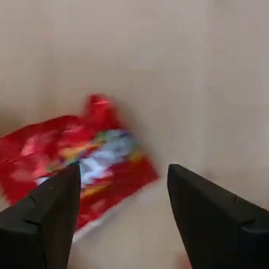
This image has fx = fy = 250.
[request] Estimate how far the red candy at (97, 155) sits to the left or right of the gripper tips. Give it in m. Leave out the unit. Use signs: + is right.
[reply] -0.014
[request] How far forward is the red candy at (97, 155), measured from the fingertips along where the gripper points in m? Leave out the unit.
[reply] 0.027
